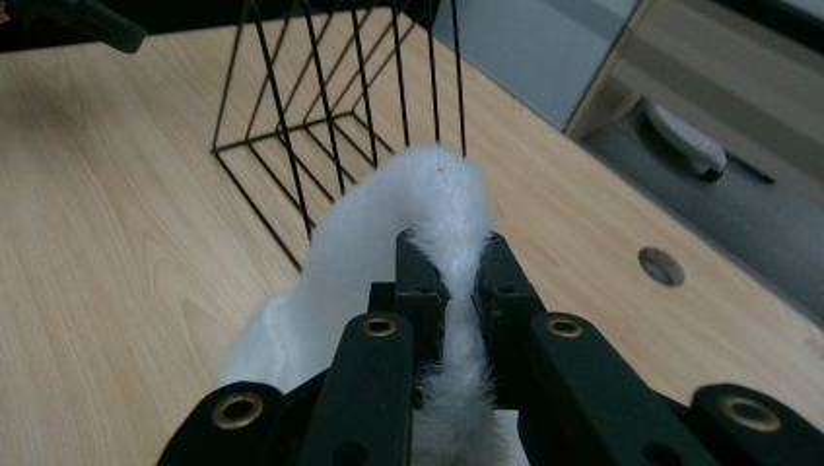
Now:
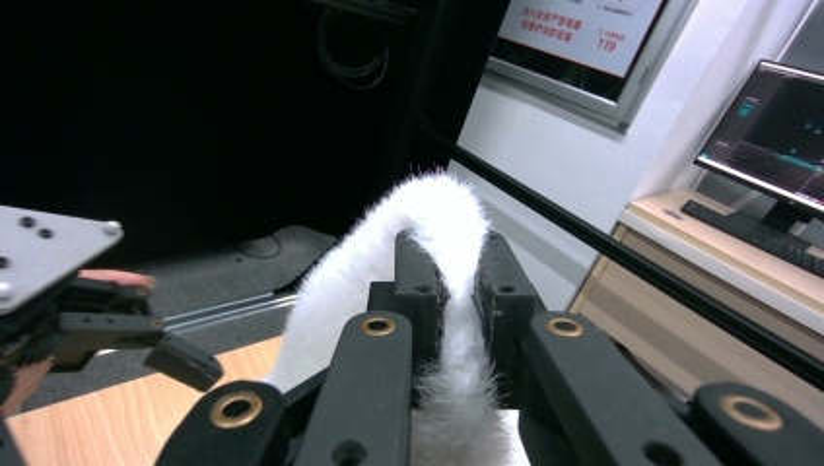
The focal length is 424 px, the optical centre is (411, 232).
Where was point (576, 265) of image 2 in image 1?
[609, 14]
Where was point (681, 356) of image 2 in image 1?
[713, 103]
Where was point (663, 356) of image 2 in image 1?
[694, 106]
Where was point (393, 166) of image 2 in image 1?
out of view
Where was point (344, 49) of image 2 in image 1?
out of view
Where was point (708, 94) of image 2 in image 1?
out of view
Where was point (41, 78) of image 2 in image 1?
out of view
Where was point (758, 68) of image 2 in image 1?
out of view
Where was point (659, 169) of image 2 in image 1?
out of view
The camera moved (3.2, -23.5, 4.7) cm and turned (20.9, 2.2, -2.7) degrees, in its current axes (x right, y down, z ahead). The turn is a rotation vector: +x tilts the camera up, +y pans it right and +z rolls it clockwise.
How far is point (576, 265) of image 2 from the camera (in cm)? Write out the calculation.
Same point in image 1: (609, 14)
Lens distortion: small
With the camera's turn undone = (609, 14) rotated by (-20.9, -2.2, 2.7) degrees = (576, 195)
Parallax in y = 195 - 265 = -70 px
Pixels from centre = 195 - 232 = -37 px
Depth = (focal length · move down - pixels from centre · move ahead) / parallax = (424 · (-23.5) - (-37) · 4.7) / (-70) = (-9964 - (-173.9)) / (-70) = -9790.1 / (-70) = 139.9 cm
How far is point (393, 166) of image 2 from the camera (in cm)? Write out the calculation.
Same point in image 1: out of view, so can't triangulate
Depth ≈ 148.9 cm
